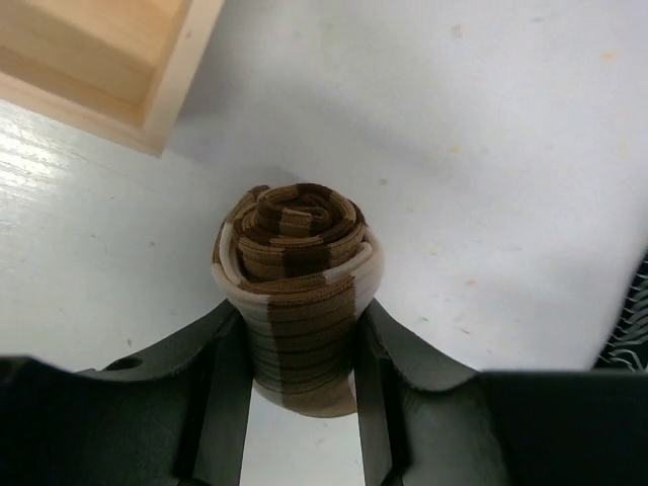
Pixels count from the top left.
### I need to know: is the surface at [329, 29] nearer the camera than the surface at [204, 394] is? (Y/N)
N

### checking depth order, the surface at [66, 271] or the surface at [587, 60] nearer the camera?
The surface at [66, 271]

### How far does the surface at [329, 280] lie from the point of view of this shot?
106 mm

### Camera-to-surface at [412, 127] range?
192 mm

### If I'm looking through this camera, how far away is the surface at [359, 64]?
169 mm

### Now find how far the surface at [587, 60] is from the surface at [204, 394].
256 mm

